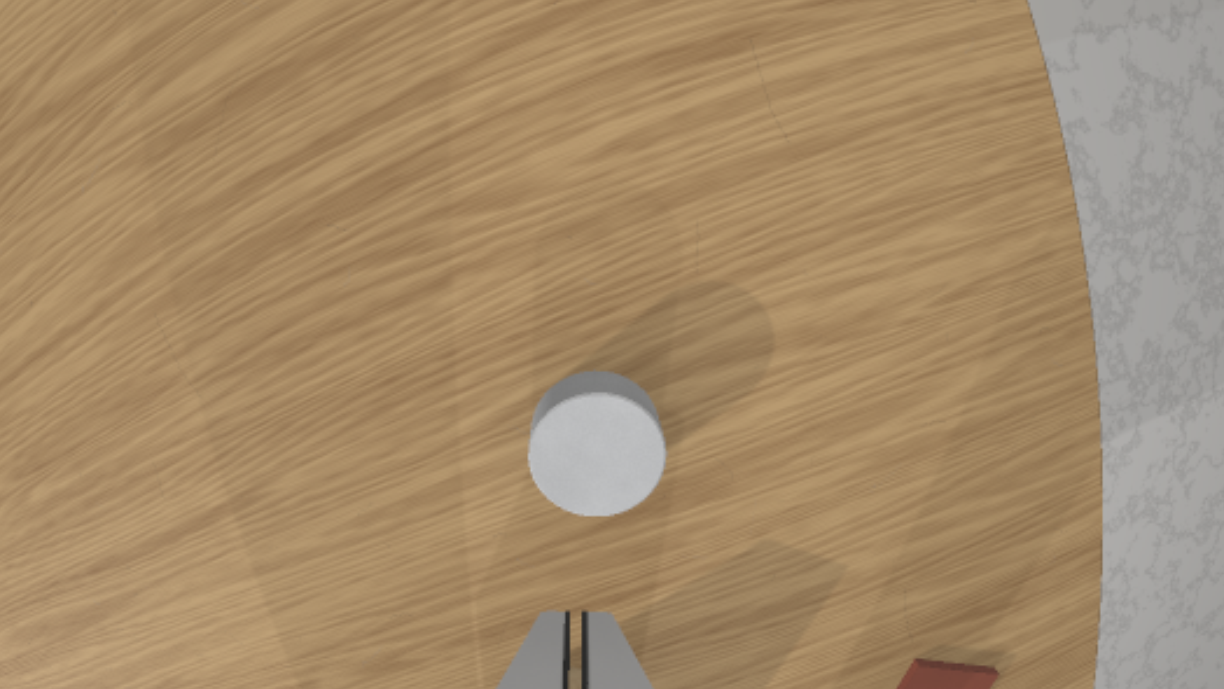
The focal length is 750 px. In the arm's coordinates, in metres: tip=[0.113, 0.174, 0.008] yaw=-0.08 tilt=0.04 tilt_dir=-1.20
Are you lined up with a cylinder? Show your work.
Cylinder: at (596, 444)
Going straight down, the gripper lands at: (573, 430)
Gap right in the image: about 0.008 m
Gap up in the image: about -0.005 m
Image right, in the arm's axes = (cos(yaw), sin(yaw)) = (cos(-0.08), sin(-0.08)) = (0.997, -0.080)
Image up, in the arm's axes = (-sin(yaw), cos(yaw)) = (0.080, 0.997)
Move = gap right * image right + gap up * image up = 0.008 * (0.997, -0.080) + (-0.005) * (0.080, 0.997) = (0.008, -0.006) m
New position = tip + move = (0.113, 0.174) + (0.008, -0.006) = (0.121, 0.168) m
Distance to move = sqrt(0.008^2 + (-0.006)^2) = 0.010 m
Lined up (within 0.02 m)? 0.010 < 0.02, so yes
